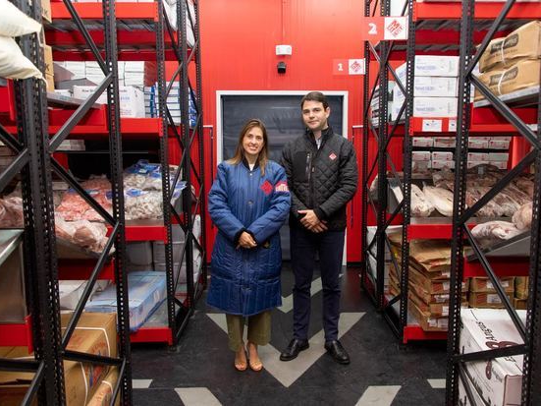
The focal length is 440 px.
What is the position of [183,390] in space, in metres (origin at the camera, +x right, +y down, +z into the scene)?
(-0.53, 1.15, 2.73)

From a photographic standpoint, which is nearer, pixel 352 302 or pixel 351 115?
pixel 352 302

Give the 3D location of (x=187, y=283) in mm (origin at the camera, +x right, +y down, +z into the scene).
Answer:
(-726, 701, 3885)

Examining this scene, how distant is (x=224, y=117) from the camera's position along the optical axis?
17.5 feet

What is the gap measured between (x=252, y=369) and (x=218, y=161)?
286 centimetres

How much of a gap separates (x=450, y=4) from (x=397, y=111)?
0.92 metres

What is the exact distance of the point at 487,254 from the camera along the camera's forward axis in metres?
1.85

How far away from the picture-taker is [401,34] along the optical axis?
9.39 feet

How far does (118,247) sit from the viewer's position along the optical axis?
223cm

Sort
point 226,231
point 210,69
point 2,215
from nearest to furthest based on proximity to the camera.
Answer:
point 2,215, point 226,231, point 210,69

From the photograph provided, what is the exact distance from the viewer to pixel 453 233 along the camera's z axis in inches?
85.2

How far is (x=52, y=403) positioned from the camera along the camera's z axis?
4.90 feet

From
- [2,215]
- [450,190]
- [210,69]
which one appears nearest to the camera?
[2,215]

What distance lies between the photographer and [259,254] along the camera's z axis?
2791 mm

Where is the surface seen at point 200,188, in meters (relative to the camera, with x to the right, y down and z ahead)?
(-0.68, -0.14, 4.34)

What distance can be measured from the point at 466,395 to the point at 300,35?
13.8 ft

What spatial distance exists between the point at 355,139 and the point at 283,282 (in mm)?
1879

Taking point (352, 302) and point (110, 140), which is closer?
point (110, 140)

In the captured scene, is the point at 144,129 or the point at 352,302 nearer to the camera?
the point at 144,129

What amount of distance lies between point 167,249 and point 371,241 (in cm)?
203

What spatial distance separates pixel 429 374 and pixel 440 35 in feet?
8.01

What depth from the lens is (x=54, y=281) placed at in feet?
4.94

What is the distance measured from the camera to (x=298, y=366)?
3.01m
